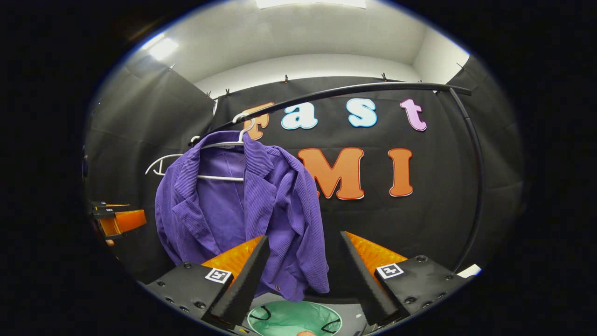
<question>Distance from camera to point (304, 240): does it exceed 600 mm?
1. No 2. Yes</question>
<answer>1.</answer>
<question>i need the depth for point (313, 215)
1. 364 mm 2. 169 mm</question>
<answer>1.</answer>
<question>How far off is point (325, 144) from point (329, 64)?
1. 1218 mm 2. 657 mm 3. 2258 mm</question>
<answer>1.</answer>
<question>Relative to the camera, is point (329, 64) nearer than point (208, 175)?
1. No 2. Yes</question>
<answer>1.</answer>
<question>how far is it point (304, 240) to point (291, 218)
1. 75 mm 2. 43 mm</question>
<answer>1.</answer>
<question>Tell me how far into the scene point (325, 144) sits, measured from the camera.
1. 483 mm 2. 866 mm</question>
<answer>2.</answer>
